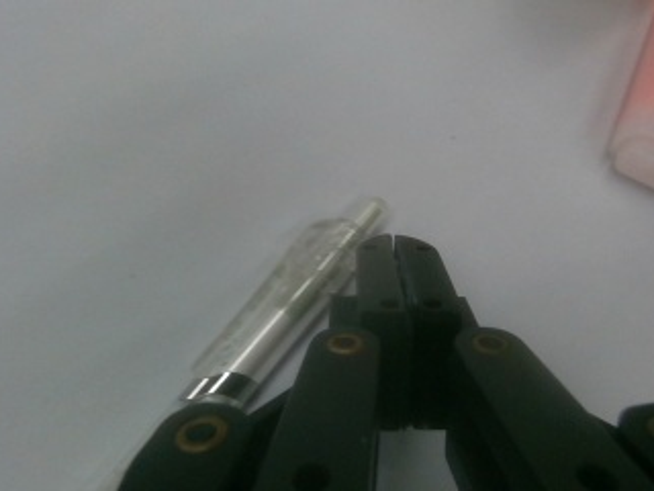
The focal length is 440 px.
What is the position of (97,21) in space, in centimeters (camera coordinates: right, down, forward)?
(-7.2, -7.0, 14.1)

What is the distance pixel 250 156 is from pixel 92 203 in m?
0.043

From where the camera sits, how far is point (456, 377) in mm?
68

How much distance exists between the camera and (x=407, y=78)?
138 mm

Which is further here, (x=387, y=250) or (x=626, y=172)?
(x=626, y=172)

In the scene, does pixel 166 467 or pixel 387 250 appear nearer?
pixel 166 467

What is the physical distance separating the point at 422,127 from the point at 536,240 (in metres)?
0.046

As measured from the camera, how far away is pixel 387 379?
0.074m

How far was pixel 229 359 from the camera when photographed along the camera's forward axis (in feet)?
0.344

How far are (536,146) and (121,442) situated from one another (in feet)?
0.441

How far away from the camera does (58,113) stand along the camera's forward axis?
128 millimetres

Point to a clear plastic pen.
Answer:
(293,295)

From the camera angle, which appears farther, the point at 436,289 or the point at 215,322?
the point at 215,322

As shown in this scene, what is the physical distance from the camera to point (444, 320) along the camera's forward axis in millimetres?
74

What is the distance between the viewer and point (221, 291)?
11.1 centimetres

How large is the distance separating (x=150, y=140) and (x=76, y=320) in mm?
52

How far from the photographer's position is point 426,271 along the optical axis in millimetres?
85

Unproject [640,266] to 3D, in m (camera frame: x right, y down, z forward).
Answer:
(0.087, 0.006, 0.117)
